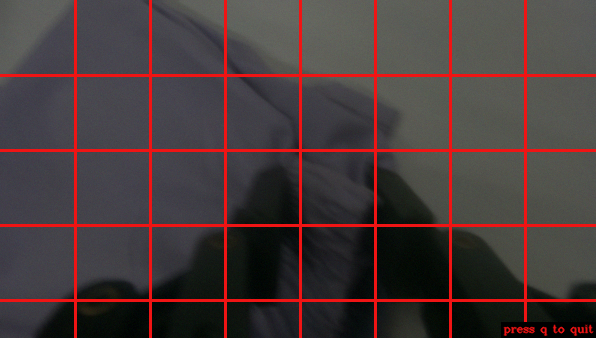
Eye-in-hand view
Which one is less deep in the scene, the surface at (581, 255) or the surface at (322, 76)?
Of the surface at (581, 255) and the surface at (322, 76), nearest the camera position is the surface at (581, 255).
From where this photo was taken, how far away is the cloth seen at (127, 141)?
The cloth seen at (127, 141) has a depth from the camera of 14.0 centimetres.
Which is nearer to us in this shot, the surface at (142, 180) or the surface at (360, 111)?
Of the surface at (142, 180) and the surface at (360, 111), the shallower in depth is the surface at (360, 111).
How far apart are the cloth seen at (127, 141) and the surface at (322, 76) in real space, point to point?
The cloth seen at (127, 141) and the surface at (322, 76) sit about 9.4 centimetres from each other.
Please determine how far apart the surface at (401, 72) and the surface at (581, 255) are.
The 3D distance between the surface at (401, 72) and the surface at (581, 255) comes to 8.5 centimetres.
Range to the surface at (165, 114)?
The estimated depth of the surface at (165, 114) from the camera is 13.6 centimetres.
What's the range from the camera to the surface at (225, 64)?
The distance between the camera and the surface at (225, 64) comes out to 13.0 centimetres.
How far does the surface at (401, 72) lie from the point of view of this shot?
The surface at (401, 72) appears at a camera distance of 12.2 centimetres.
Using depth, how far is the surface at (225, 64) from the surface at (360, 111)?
Between the surface at (225, 64) and the surface at (360, 111), the distance is 6.4 centimetres.
